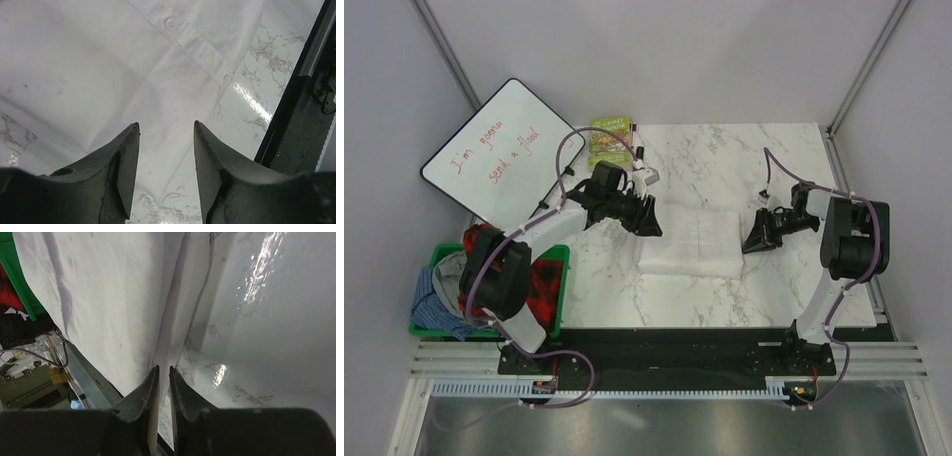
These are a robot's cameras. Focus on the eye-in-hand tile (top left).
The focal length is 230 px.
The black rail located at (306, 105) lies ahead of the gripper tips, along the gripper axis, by 0.170 m.
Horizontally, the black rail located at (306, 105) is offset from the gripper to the right.
